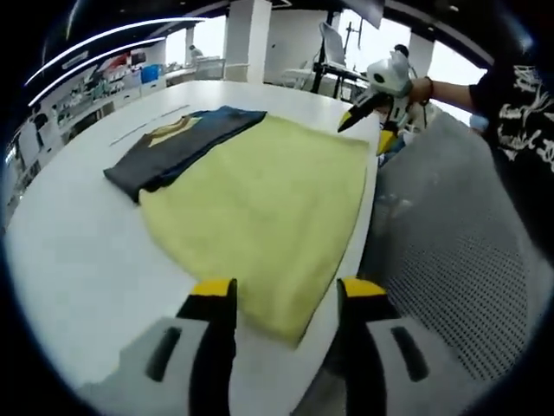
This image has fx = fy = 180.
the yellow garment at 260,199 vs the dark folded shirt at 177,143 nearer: the yellow garment
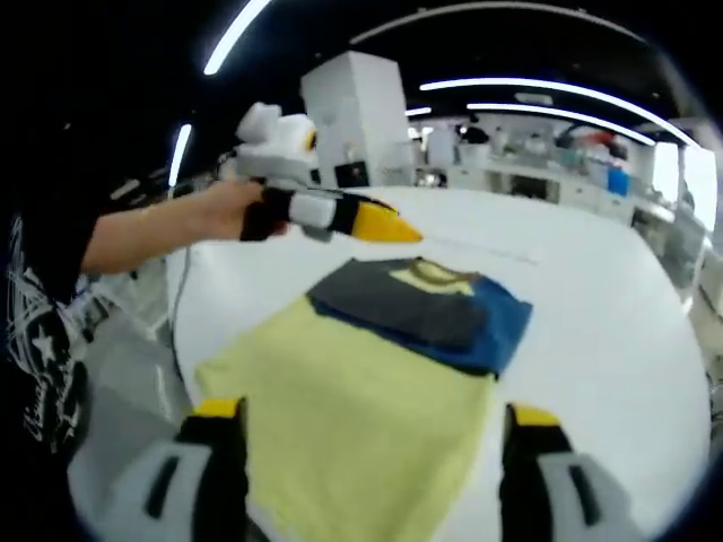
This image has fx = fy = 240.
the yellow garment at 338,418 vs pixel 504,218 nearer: the yellow garment at 338,418
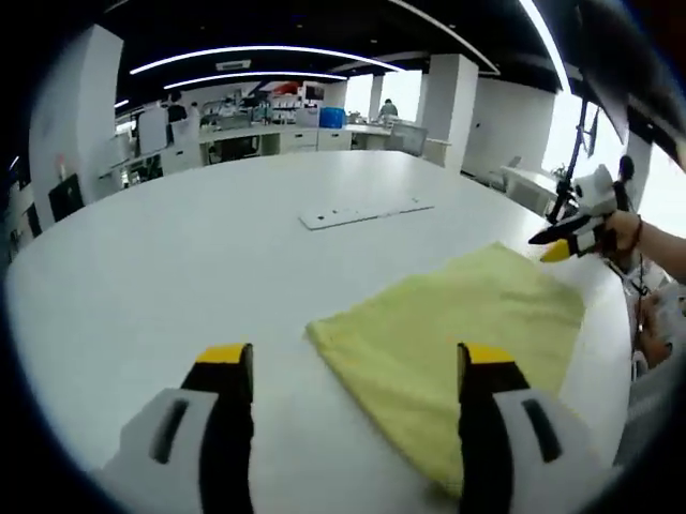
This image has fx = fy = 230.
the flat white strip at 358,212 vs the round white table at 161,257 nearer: the round white table
